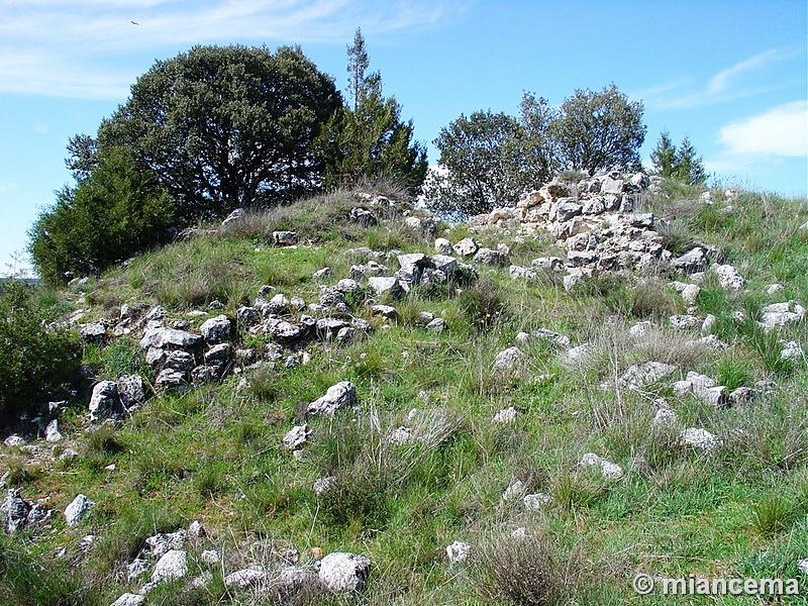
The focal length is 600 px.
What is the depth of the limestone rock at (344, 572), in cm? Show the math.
Endpoints: (318, 570), (369, 570)
Physical size ≈ 28.2 cm
Apparent size = 369 - 318 = 51 px
Depth = focal length * physical size / apparent size = 600 * 28.2 / 51 = 331.8 cm
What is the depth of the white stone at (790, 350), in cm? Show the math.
Endpoints: (780, 351), (803, 351)
Physical size ≈ 20.3 cm
Apparent size = 803 - 780 = 23 px
Depth = focal length * physical size / apparent size = 600 * 20.3 / 23 = 529.6 cm
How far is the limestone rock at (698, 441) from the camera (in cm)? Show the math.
Endpoints: (681, 431), (720, 446)
Physical size ≈ 27.9 cm
Apparent size = sqrt((720 - 681)^2 + (446 - 431)^2) = 42 px
Depth = focal length * physical size / apparent size = 600 * 27.9 / 42 = 398.6 cm
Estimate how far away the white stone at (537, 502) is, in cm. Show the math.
Endpoints: (523, 503), (551, 500)
Physical size ≈ 17.5 cm
Apparent size = sqrt((551 - 523)^2 + (503 - 500)^2) = 28 px
Depth = focal length * physical size / apparent size = 600 * 17.5 / 28 = 375.0 cm
